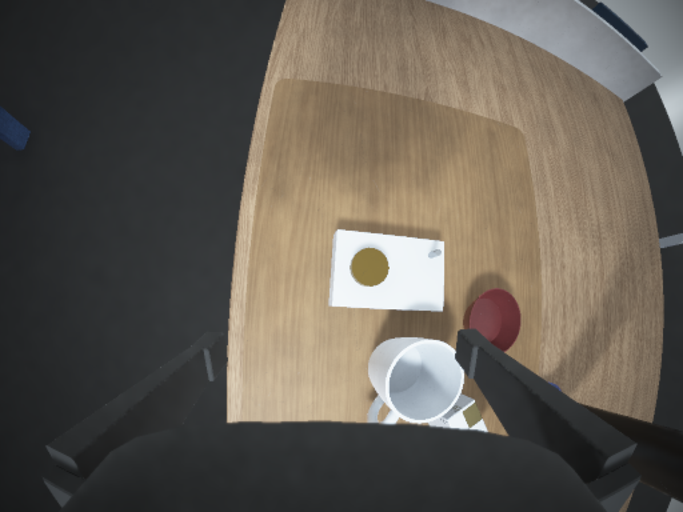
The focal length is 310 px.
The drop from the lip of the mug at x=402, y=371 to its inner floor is 75 millimetres.
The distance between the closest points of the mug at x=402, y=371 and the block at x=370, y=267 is 27 millimetres.
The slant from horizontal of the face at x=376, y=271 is 0°.
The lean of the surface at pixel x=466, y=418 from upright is 89°.
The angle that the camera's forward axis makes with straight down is 13°.
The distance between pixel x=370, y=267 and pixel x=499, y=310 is 178 millimetres.
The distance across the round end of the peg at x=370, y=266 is 37 millimetres.
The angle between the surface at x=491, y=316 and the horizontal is 0°.
